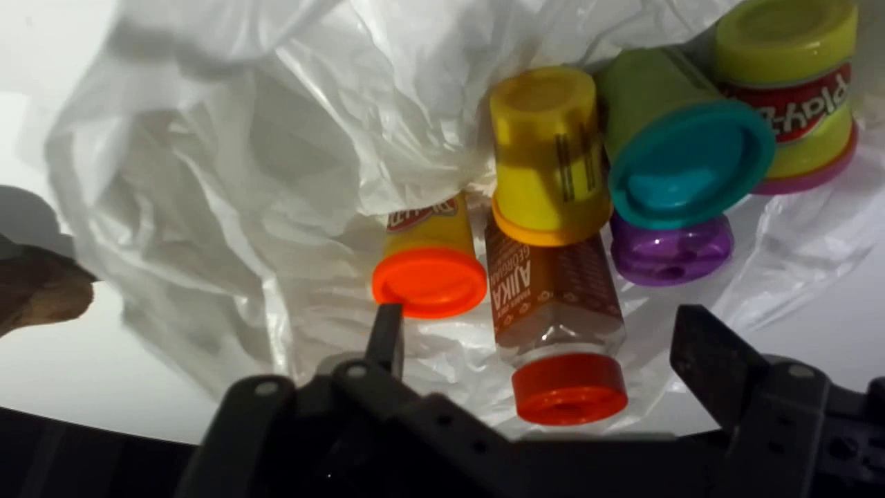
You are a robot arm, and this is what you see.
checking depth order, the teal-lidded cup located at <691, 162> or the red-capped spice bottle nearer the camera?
teal-lidded cup
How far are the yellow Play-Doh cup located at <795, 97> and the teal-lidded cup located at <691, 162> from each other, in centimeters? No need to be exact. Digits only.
4
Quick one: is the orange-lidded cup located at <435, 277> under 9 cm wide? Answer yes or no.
yes
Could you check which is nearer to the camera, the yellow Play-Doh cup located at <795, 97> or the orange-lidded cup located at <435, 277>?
yellow Play-Doh cup
